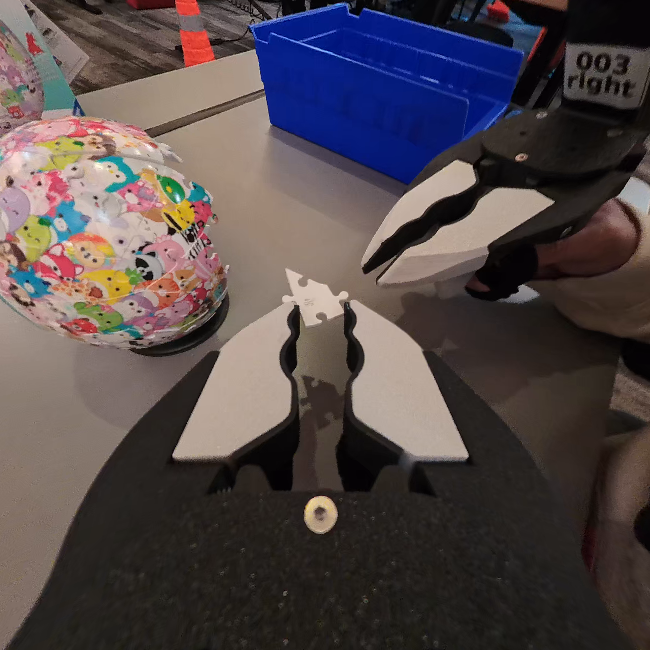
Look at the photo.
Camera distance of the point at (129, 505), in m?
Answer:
Its depth is about 0.054 m.
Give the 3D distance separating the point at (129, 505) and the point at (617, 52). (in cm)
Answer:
Around 24.4 cm, point to point.
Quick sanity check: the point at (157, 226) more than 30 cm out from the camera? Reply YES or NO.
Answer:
NO
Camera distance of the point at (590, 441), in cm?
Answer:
19.8 cm from the camera.
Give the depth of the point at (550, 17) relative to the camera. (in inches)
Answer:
I'd say 40.8 in.
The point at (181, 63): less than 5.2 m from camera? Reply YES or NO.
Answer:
YES
